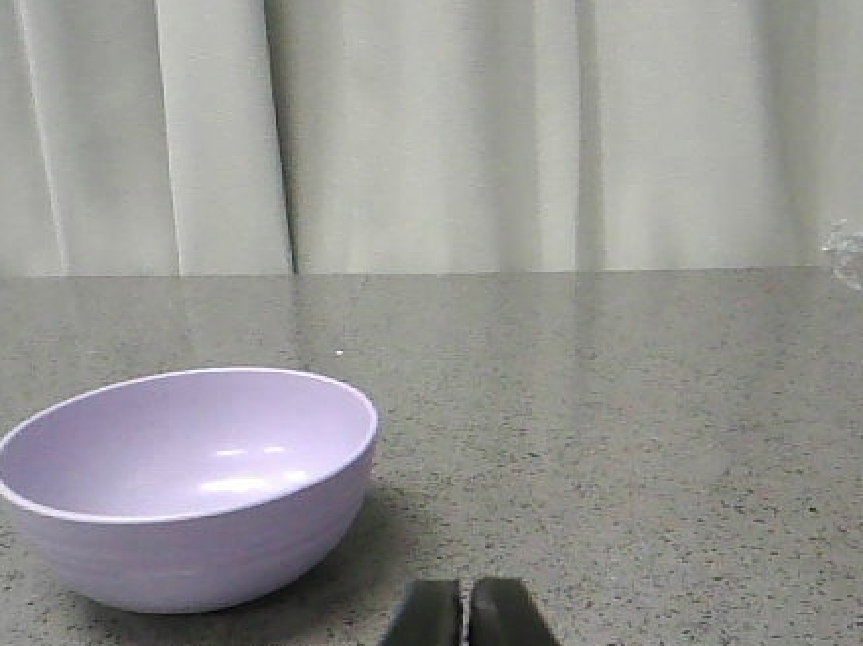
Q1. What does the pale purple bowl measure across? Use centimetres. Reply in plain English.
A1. Looks like 11.0 cm.

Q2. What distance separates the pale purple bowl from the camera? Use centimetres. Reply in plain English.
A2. Close to 39.5 cm.

